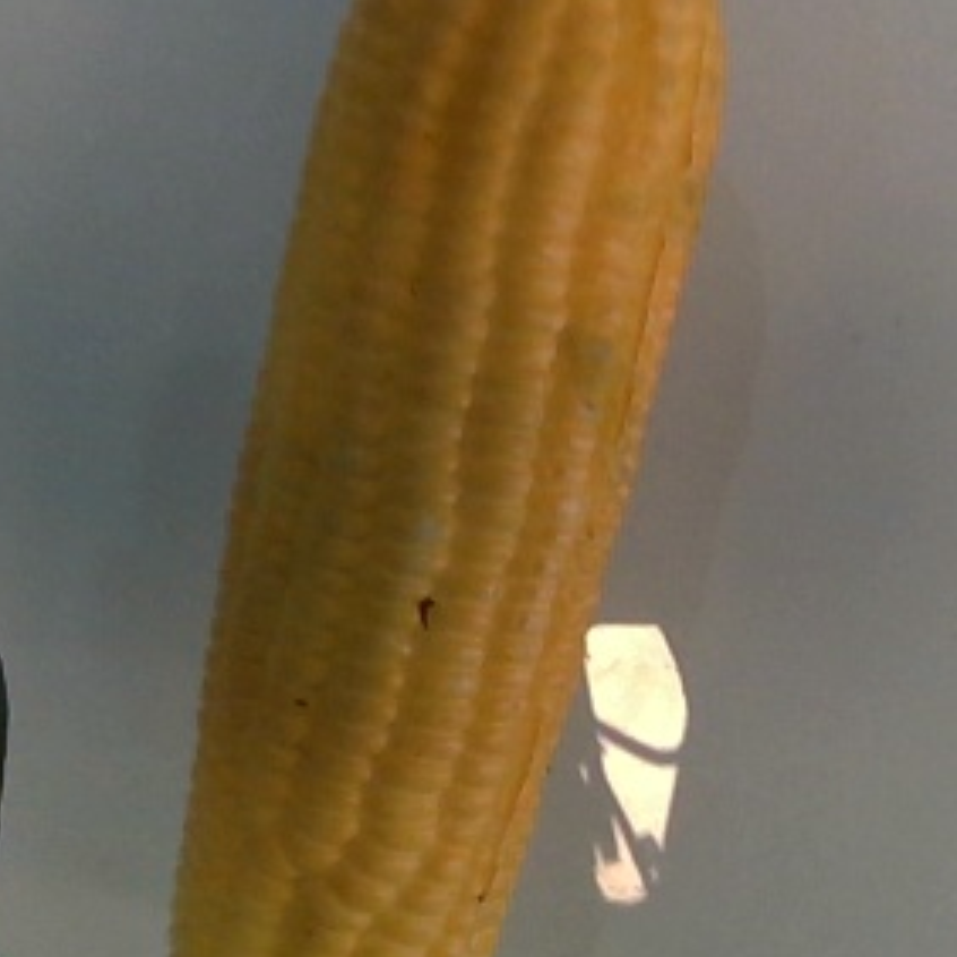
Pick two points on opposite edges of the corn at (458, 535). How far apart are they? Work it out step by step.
Real span ~ 4.5 cm
Opposite edges: (238, 483), (601, 569)
Span in pixels = sqrt((601 - 238)**2 + (569 - 483)**2) = 373 px
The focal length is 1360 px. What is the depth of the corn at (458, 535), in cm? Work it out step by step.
Depth = focal length * real span / span in pixels = 1360 * 4.5 / 373 = 16.4 cm
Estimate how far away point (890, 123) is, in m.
0.204
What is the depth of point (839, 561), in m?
0.205
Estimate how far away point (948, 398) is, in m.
0.204
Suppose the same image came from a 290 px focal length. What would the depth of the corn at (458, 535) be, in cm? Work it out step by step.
Depth = focal length * real span / span in pixels = 290 * 4.5 / 373 = 3.5 cm
